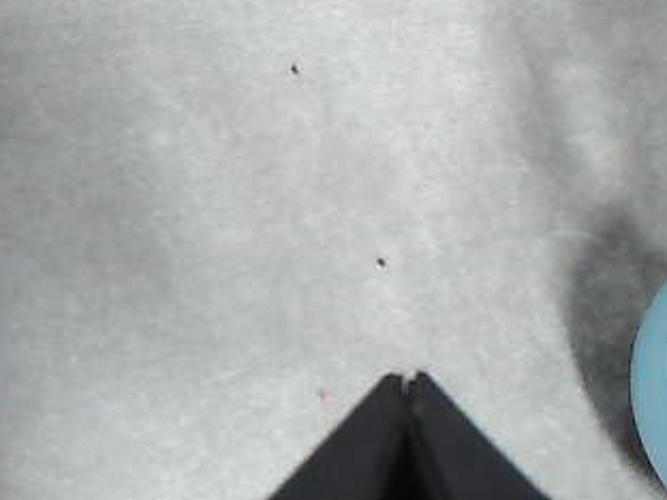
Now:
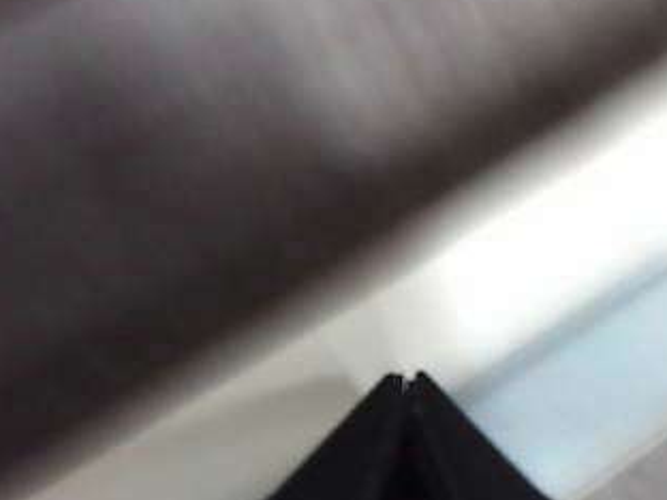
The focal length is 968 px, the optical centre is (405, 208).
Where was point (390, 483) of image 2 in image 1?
on the gripper
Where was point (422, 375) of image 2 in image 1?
on the gripper
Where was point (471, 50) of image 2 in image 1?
out of view
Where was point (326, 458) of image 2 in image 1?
on the gripper
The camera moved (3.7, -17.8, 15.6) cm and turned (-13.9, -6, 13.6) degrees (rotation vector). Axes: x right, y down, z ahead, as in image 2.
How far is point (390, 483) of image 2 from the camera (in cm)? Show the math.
Same point in image 1: it moves with the camera, so can't triangulate
Depth by eye ≈ 10.4 cm
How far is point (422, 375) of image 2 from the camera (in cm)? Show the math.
Same point in image 1: it moves with the camera, so can't triangulate
Depth by eye ≈ 13.0 cm
